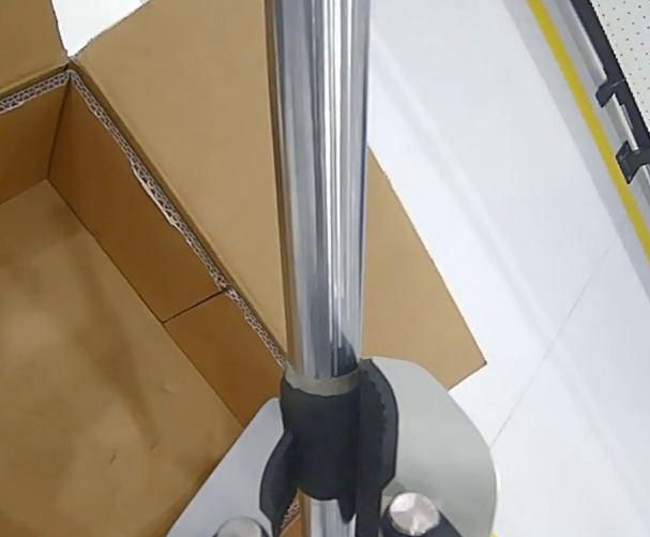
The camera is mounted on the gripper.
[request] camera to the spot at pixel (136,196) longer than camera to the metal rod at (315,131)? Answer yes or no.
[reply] yes
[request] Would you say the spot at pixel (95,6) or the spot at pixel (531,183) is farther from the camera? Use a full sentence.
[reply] Comparing the spot at pixel (95,6) with the spot at pixel (531,183), the object at greater depth is the spot at pixel (531,183).
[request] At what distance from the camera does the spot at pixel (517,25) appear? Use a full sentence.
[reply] Looking through the camera, the spot at pixel (517,25) is about 2.01m away.
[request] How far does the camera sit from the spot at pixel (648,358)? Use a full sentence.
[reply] The depth of the spot at pixel (648,358) is 2.11m.
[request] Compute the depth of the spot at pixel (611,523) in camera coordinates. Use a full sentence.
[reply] The distance between the camera and the spot at pixel (611,523) comes out to 1.79m.
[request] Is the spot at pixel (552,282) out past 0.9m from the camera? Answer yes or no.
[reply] yes
